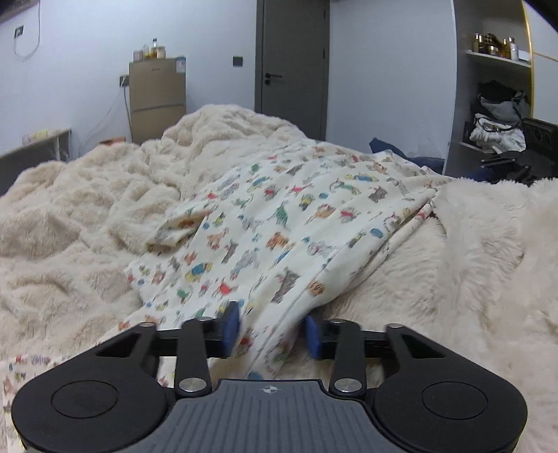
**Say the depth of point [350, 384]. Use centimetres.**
6

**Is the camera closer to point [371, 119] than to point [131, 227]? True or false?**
false

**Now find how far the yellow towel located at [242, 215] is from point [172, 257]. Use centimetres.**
not in view

